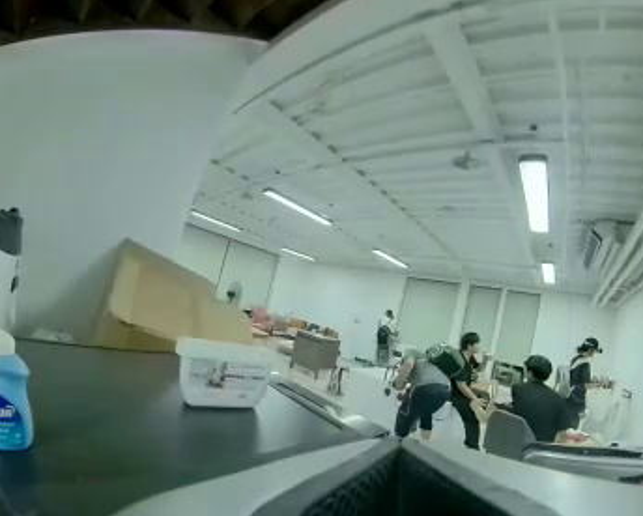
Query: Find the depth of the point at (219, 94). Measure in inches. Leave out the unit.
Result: 65.7
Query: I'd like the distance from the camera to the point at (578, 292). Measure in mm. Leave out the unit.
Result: 3229
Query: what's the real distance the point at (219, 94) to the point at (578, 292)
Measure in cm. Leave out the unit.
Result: 505.3
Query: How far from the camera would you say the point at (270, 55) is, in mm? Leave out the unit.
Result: 1606
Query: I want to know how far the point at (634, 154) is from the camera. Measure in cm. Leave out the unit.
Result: 122.5
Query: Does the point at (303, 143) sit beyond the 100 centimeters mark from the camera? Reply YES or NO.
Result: YES
